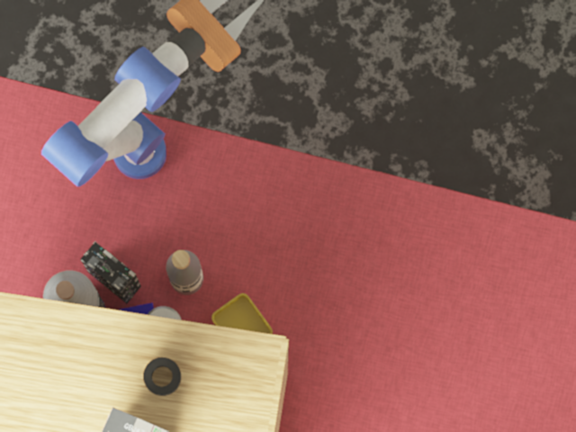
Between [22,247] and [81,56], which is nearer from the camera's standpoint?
[22,247]

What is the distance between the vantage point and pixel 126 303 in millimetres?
3806

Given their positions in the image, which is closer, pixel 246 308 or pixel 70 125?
pixel 70 125

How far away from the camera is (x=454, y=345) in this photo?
3798 mm

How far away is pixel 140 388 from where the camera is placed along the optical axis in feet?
10.635

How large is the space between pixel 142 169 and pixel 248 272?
0.266 m

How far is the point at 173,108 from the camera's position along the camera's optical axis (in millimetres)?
4662

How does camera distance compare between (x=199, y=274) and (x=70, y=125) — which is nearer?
(x=70, y=125)

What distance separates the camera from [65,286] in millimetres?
3500

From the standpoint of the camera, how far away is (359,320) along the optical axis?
380.5 centimetres

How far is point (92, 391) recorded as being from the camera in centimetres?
324.0

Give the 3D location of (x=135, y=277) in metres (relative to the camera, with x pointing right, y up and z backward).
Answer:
(-0.266, -0.107, -3.687)

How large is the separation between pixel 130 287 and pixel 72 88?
1060mm

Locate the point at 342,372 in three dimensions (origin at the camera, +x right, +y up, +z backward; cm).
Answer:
(9.8, -28.0, -378.9)

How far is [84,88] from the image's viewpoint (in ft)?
15.319

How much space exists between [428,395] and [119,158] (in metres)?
0.701

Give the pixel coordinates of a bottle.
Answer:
(184, 272)

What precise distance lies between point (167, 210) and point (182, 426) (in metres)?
0.695
